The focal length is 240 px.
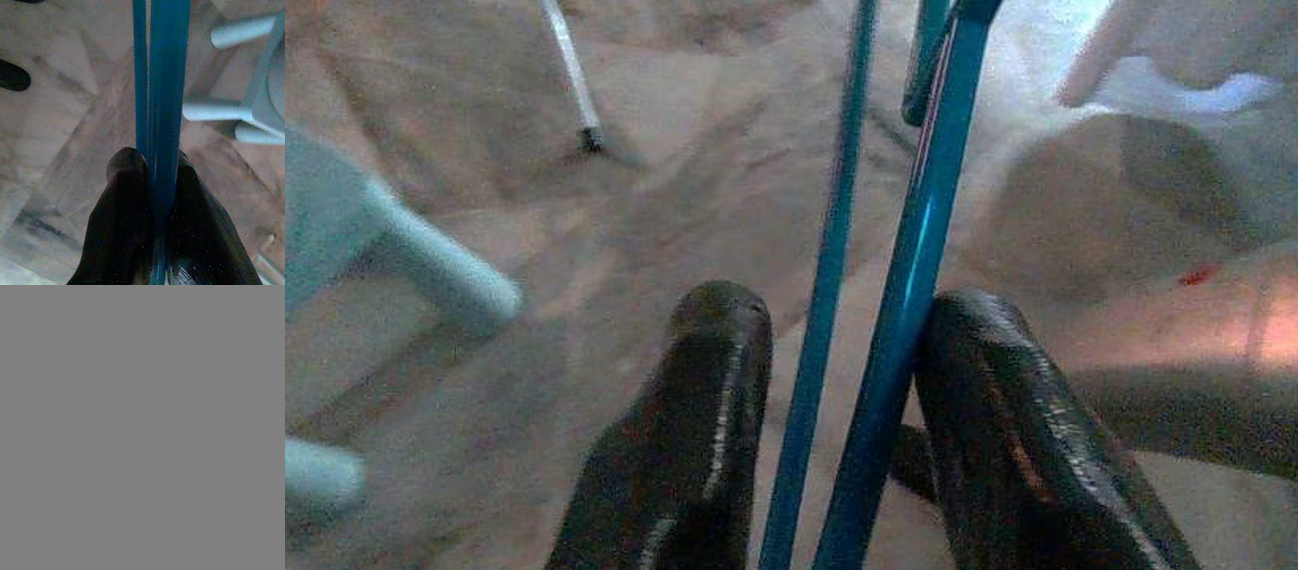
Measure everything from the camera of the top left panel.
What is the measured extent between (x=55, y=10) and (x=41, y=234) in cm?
66.0

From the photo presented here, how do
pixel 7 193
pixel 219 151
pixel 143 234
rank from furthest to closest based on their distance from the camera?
pixel 219 151
pixel 7 193
pixel 143 234

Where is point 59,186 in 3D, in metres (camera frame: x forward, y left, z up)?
(0.725, 0.256, -0.137)

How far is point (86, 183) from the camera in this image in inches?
29.52

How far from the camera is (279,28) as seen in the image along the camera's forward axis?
1.877 feet

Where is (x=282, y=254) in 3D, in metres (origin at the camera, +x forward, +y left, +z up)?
(1.118, -0.626, -0.505)

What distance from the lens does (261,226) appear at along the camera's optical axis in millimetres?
1041

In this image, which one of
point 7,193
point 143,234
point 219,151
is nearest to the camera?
point 143,234

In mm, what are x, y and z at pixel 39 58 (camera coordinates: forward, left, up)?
(633, 281, 228)

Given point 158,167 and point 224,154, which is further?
point 224,154

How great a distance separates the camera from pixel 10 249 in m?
0.720

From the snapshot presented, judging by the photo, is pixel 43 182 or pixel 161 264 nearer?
pixel 161 264

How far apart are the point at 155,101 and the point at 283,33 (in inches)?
25.08

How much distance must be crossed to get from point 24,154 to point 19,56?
0.269 metres

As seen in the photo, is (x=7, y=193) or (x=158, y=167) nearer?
(x=158, y=167)

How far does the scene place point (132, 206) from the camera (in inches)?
2.45

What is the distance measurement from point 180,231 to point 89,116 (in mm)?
679

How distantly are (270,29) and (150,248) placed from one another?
28.08 inches

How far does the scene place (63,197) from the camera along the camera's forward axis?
2.414ft

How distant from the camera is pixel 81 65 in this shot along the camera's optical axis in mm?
674

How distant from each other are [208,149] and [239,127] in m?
0.135

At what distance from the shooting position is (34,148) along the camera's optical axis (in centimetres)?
67.8

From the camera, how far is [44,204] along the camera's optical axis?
721mm
